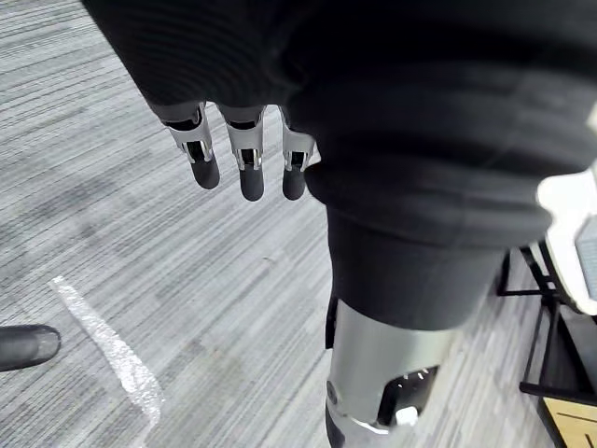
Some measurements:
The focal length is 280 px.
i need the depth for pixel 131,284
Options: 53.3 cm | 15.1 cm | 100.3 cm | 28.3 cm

53.3 cm

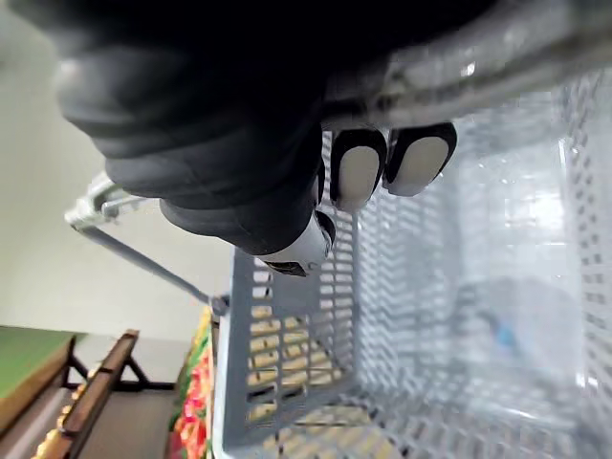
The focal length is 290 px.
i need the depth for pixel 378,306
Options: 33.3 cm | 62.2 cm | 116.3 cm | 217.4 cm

33.3 cm

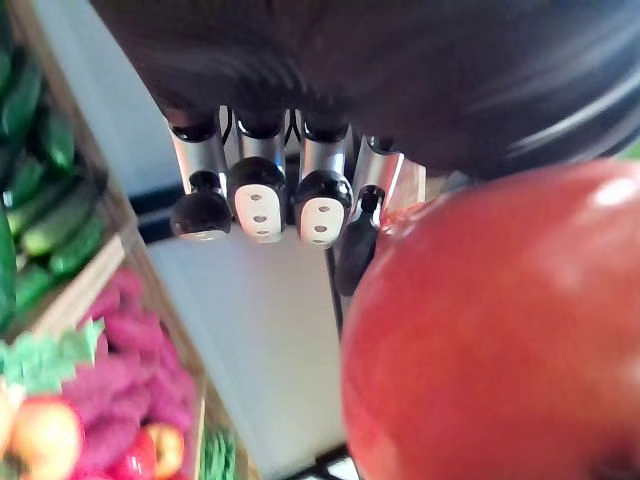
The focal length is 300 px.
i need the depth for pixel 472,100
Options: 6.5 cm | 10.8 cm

6.5 cm

